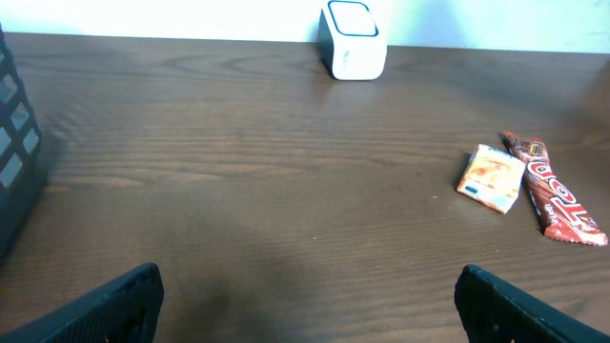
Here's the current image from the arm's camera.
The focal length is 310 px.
(1) The gripper needs to line up with the candy bar at pixel (570, 227); what side-to-side move does that take?
Options: left: 0.261 meters | right: 0.261 meters
Solution: right: 0.261 meters
(2) Give me the range from the camera to the candy bar at pixel (570, 227).
Options: 0.709 meters | 0.303 meters | 0.464 meters | 0.199 meters
Solution: 0.303 meters
